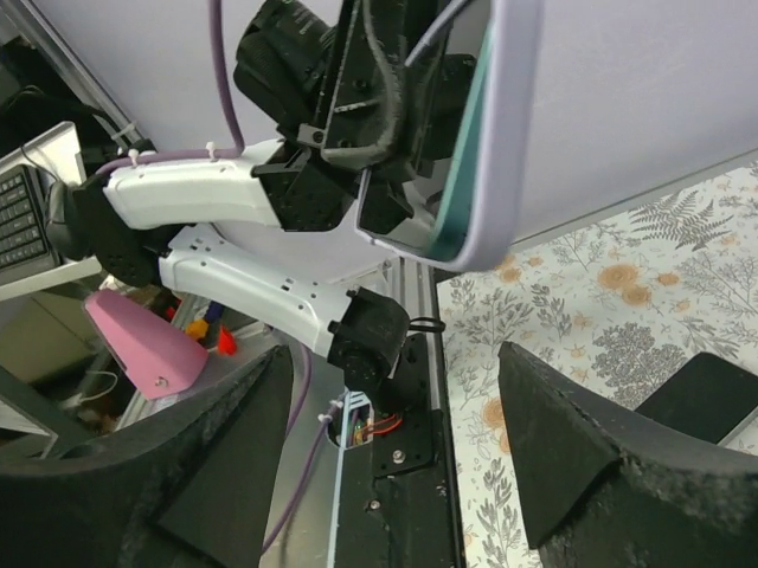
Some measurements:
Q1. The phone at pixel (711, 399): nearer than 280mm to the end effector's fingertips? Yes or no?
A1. No

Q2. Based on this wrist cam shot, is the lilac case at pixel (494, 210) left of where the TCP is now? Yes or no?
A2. No

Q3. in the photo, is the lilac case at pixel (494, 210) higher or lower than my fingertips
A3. Higher

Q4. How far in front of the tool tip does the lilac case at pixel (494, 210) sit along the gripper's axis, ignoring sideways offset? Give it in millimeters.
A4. 9mm

